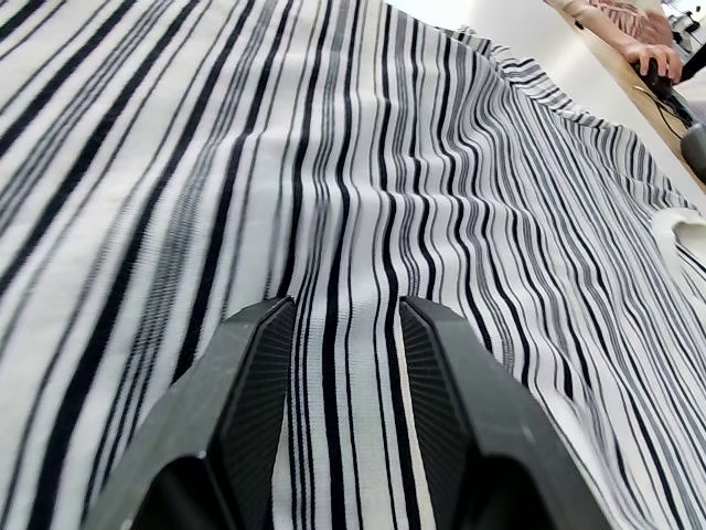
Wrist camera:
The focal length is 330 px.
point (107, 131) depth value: 108 millimeters
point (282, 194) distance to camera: 121 millimeters
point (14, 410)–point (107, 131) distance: 85 millimeters
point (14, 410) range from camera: 71 millimeters
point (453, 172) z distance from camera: 192 millimeters
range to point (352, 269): 129 millimeters
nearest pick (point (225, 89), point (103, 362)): Point (103, 362)
